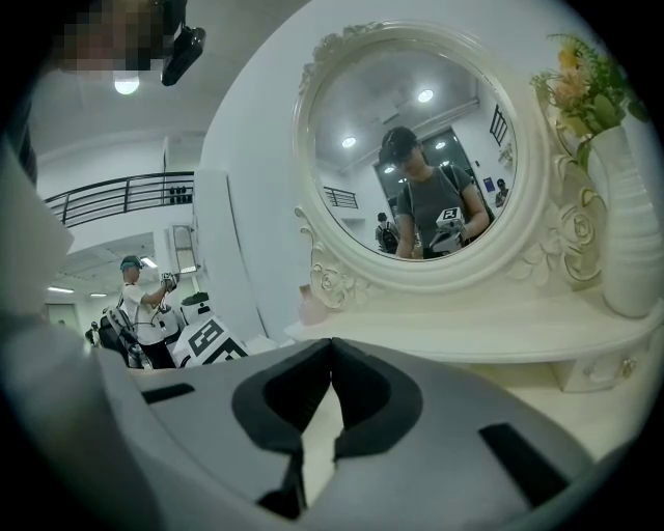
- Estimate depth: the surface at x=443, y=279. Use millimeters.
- Close to 224 mm.
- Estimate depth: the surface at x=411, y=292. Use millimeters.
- Close to 271 mm.
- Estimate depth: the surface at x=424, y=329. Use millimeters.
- Close to 221 mm.
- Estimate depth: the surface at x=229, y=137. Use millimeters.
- Close to 895 mm.
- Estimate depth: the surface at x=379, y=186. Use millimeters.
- Close to 312 mm.
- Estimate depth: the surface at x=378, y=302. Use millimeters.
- Close to 332 mm.
